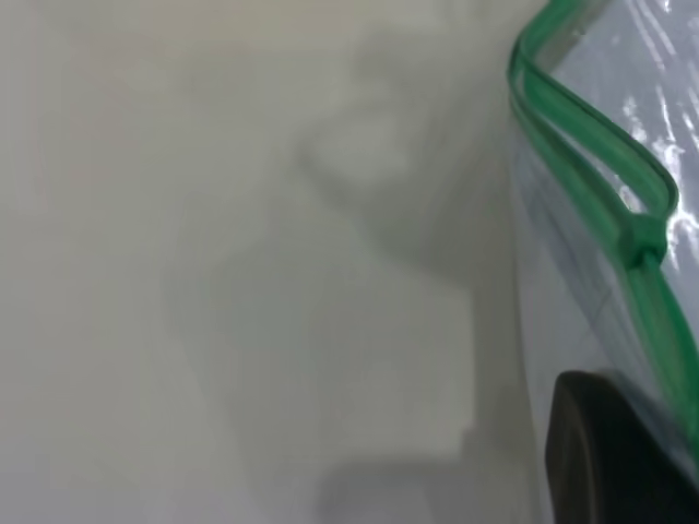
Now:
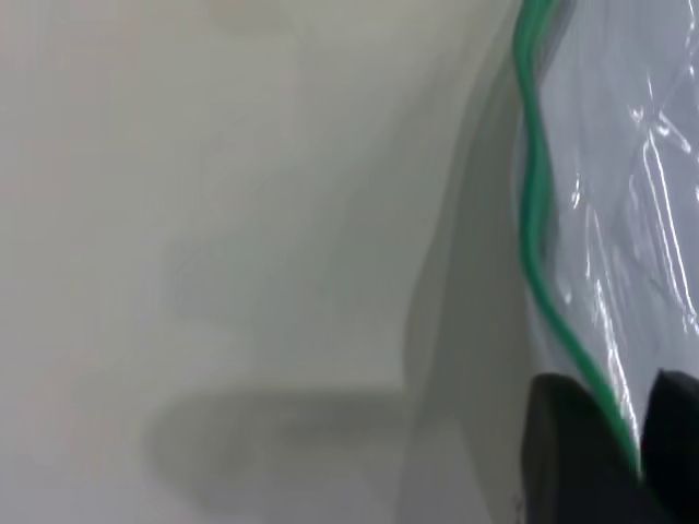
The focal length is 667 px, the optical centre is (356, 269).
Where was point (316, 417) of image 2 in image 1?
out of view
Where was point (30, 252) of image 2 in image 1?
out of view
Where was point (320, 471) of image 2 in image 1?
out of view
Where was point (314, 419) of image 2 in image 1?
out of view
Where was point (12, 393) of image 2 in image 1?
out of view
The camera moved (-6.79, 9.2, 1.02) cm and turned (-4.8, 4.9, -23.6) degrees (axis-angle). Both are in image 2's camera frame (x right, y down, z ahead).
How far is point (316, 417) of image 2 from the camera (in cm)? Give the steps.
Match in image 1: out of view, so can't triangulate
Depth by eye ≈ 20.9 cm
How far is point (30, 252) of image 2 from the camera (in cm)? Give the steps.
Match in image 1: out of view, so can't triangulate
Depth by eye ≈ 21.5 cm
